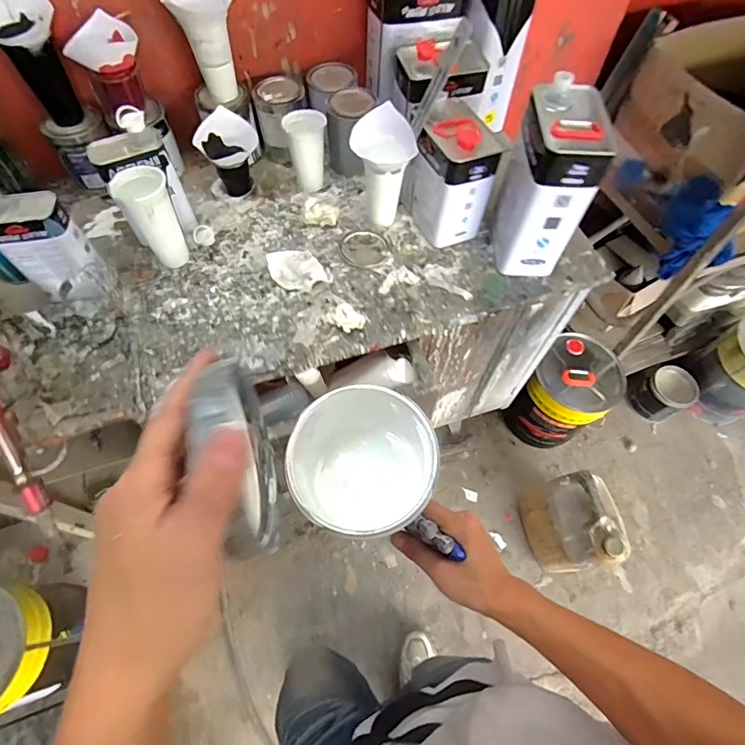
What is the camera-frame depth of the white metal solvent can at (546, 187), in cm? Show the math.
Edges: (587, 84), (523, 276)
Real span across the line of sight: about 34.7 cm
Span in pixels = sqrt((587 - 523)^2 + (276 - 84)^2) = 202 px
Focal length: about 440 px
Distance = focal length * real span / span in pixels = 440 * 34.7 / 202 = 75.6 cm
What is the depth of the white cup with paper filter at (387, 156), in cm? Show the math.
Edges: (364, 115), (394, 221)
Real span across the line of sight: about 20.4 cm
Span in pixels = sqrt((394 - 364)^2 + (221 - 115)^2) = 110 px
Distance = focal length * real span / span in pixels = 440 * 20.4 / 110 = 81.6 cm
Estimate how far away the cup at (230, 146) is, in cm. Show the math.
Edges: (202, 121), (251, 191)
Real span across the line of sight: about 16.9 cm
Span in pixels = sqrt((251 - 202)^2 + (191 - 121)^2) = 85 px
Distance = focal length * real span / span in pixels = 440 * 16.9 / 85 = 87.5 cm
